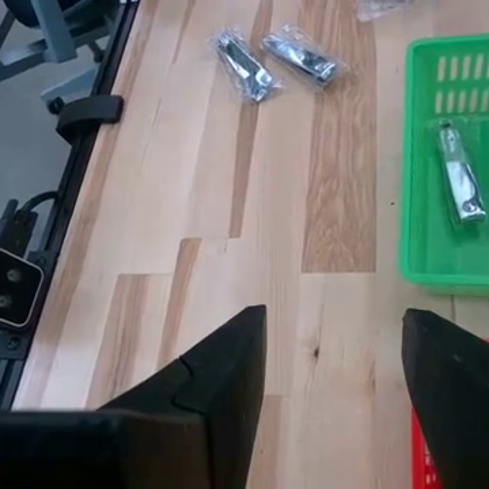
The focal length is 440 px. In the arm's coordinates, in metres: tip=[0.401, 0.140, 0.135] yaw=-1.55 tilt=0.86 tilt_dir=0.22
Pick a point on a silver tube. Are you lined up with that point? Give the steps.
Silver tube: at (459, 171)
Going straight down, the gripper lands at: (374, 402)
Offset right in the picture: about 0.063 m
Offset up in the picture: about 0.129 m
Picture right, in the arm's axes = (cos(yaw), sin(yaw)) = (cos(-1.55), sin(-1.55)) = (0.021, -1.000)
Picture up, in the arm's axes = (-sin(yaw), cos(yaw)) = (1.000, 0.021)
Move = offset right * picture right + offset up * picture up = 0.063 * (0.021, -1.000) + 0.129 * (1.000, 0.021) = (0.130, -0.060) m
Goal = tip + move = (0.401, 0.140) + (0.130, -0.060) = (0.531, 0.080) m
Length of the move = sqrt(0.130^2 + (-0.060)^2) = 0.143 m
Lined up (within 0.02 m)? 0.143 >= 0.02, so no
